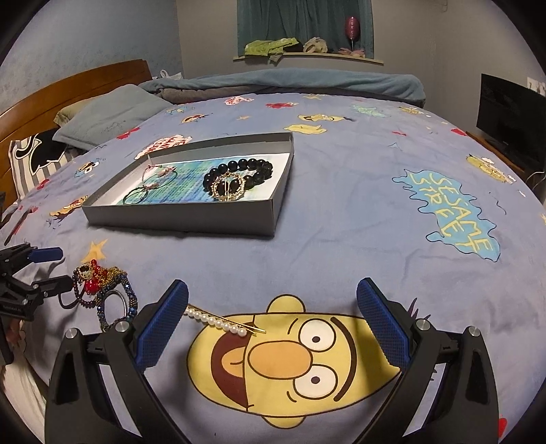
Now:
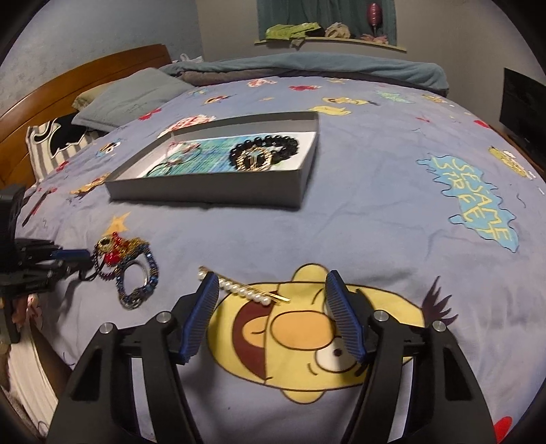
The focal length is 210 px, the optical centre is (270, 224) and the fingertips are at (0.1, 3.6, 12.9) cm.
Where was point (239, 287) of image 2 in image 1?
[215, 319]
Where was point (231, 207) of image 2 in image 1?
[206, 236]
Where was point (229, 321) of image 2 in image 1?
[208, 352]
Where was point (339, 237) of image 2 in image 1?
[313, 267]
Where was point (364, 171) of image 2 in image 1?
[339, 194]
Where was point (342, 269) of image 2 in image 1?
[316, 299]
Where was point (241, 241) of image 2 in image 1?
[217, 273]
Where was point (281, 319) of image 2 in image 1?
[258, 350]
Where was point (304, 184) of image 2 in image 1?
[277, 211]
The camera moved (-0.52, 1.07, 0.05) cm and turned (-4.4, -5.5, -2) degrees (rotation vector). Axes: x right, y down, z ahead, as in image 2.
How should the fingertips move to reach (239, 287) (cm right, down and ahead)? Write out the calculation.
In image 1: (215, 319)
Lens distortion: too large to triangulate
Depth ≈ 13.6 cm
Right of the camera ≈ -2.1 cm
Down from the camera ≈ 4.2 cm
From the fingertips = (right, down, depth) - fingertips = (-2.1, 4.2, 13.6) - (0.1, 3.6, 12.9) = (-2.2, 0.6, 0.7) cm
Between the fingers? maybe
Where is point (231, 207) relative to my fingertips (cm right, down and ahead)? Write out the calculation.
In image 1: (206, 236)
Lens distortion: too large to triangulate
Depth ≈ 18.9 cm
Right of the camera = (x - centre x) · depth / focal length = (231 - 270) · 18.9 / 210 = -3.5 cm
Down from the camera = (y - centre y) · depth / focal length = (207 - 224) · 18.9 / 210 = -1.5 cm
From the fingertips = (right, down, depth) - fingertips = (-3.5, -1.5, 18.9) - (0.1, 3.6, 12.9) = (-3.6, -5.1, 6.0) cm
Between the fingers? no
